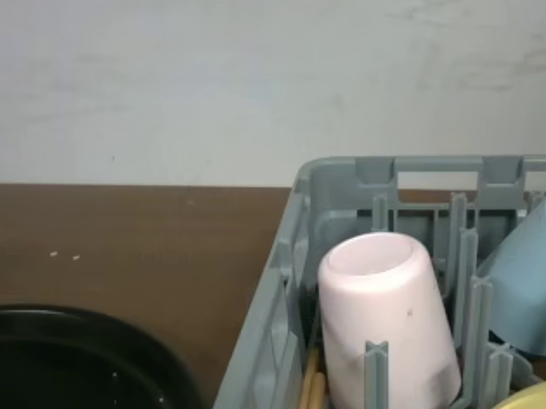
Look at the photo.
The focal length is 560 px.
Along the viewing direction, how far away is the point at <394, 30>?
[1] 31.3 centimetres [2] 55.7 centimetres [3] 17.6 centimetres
2
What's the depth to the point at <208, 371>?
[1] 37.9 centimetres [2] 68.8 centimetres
1
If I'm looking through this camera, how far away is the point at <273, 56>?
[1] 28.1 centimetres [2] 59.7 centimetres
2
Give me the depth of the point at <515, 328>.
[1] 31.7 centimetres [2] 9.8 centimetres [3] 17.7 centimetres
1
